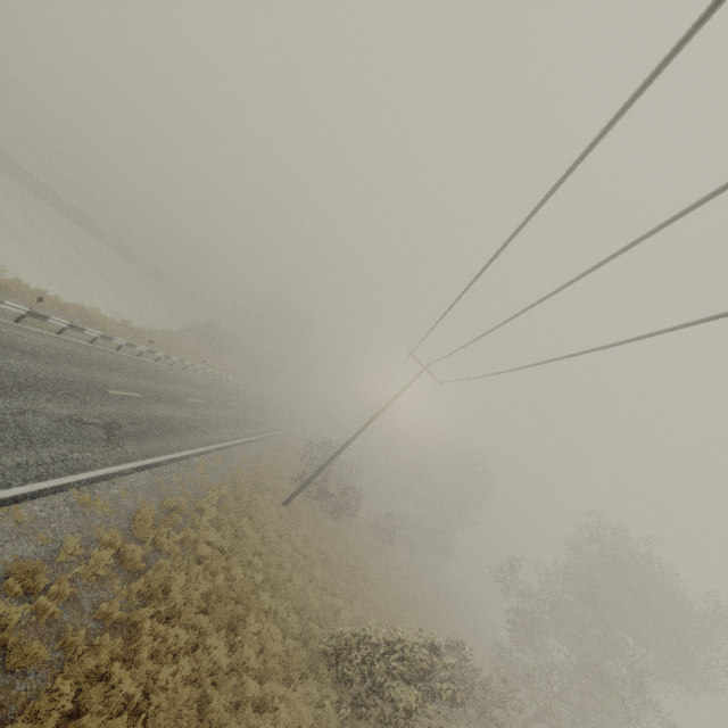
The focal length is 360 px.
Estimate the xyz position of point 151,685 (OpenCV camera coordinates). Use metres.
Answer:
(-4.18, 6.34, 7.18)

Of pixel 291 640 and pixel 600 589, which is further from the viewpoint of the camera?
pixel 600 589

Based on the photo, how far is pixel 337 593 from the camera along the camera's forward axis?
670 inches

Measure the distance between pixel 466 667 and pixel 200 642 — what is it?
13.0 meters

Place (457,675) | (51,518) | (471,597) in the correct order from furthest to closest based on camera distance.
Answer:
(471,597)
(457,675)
(51,518)

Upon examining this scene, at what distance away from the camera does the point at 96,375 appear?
49.9ft

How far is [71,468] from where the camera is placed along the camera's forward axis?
32.6ft

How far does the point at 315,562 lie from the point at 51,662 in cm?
1273

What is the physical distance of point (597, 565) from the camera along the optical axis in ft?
72.2

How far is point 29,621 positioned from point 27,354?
963 centimetres

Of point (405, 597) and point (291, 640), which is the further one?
point (405, 597)

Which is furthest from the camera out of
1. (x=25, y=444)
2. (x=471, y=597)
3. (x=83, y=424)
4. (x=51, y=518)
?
(x=471, y=597)

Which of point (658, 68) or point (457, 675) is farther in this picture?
point (457, 675)

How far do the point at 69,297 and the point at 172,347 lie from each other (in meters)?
7.68

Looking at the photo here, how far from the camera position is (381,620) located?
62.0 feet

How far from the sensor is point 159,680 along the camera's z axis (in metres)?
7.37

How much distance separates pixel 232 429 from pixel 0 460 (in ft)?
55.6

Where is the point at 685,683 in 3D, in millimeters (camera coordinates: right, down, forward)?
(17298, 17175, 19594)

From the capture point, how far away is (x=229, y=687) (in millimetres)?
8258

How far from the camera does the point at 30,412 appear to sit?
33.7 ft
